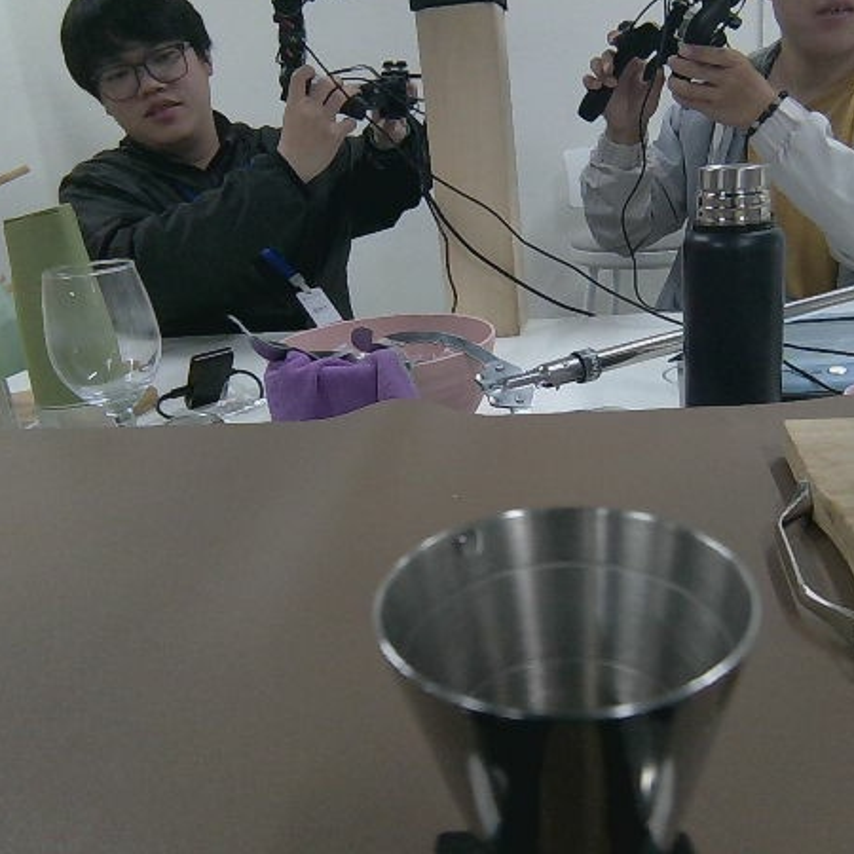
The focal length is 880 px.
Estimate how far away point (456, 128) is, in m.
1.06
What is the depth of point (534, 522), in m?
0.13
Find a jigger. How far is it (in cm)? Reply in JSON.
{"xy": [566, 646], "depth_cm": 13.6}
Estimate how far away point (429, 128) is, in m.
1.06
